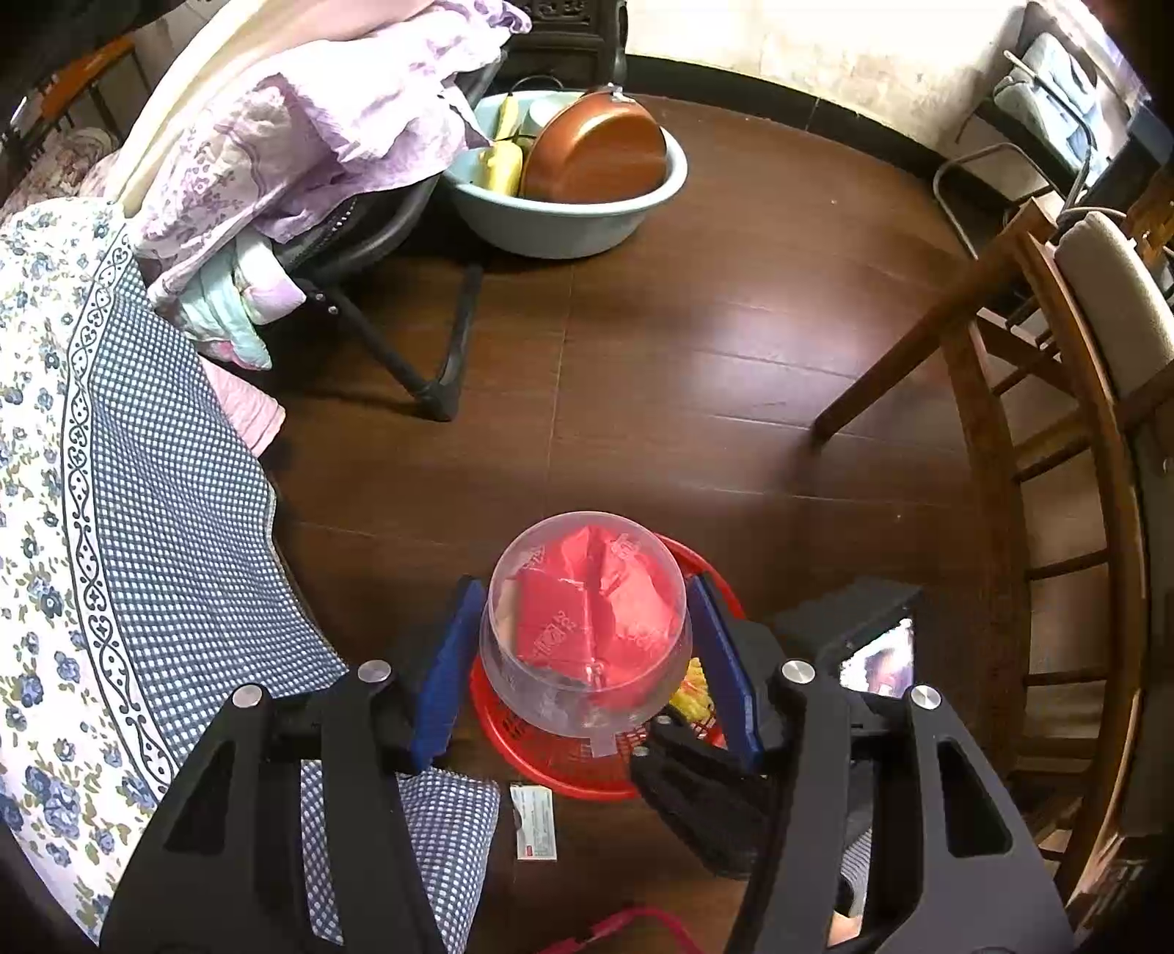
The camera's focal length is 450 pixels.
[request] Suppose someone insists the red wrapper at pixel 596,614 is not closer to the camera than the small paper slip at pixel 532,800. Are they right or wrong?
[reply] Wrong
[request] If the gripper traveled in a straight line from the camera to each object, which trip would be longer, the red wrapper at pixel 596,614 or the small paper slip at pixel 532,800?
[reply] The small paper slip
